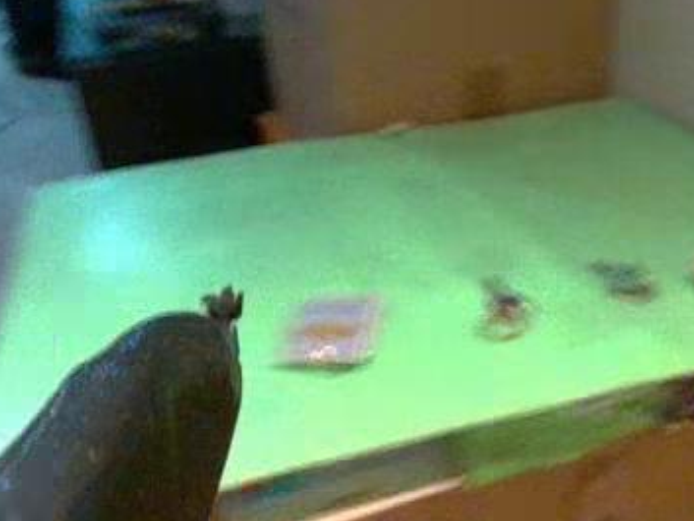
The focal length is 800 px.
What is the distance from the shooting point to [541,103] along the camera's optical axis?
2.827 feet

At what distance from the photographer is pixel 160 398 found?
78 mm

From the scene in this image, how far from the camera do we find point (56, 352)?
491 millimetres

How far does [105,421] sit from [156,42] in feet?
3.608

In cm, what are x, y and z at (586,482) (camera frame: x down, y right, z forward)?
(14.9, 16.1, 52.0)

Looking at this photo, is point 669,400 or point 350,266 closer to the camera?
point 669,400

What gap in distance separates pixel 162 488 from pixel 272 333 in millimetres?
411

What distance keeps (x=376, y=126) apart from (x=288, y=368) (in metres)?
0.423

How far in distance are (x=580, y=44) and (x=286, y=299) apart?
0.508 metres

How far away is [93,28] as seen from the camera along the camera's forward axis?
44.81 inches

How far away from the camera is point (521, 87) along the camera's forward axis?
84.9cm

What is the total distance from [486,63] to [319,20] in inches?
6.95

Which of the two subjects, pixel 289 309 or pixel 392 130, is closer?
pixel 289 309

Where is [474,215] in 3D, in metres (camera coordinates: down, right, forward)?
(-0.035, 0.100, 0.619)

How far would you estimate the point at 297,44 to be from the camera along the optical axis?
90.0cm

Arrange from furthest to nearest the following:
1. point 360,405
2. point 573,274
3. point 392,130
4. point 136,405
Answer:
point 392,130 > point 573,274 > point 360,405 > point 136,405

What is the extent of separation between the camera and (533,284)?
1.690 ft

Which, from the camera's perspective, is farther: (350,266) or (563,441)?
(350,266)

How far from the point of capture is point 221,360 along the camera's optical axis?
0.095 meters

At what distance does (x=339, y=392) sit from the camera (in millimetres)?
432

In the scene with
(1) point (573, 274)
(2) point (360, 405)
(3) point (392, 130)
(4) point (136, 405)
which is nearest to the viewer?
(4) point (136, 405)

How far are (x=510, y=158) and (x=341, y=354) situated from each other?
0.357 metres

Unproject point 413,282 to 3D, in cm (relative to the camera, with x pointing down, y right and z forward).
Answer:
(1.5, 4.5, 52.9)
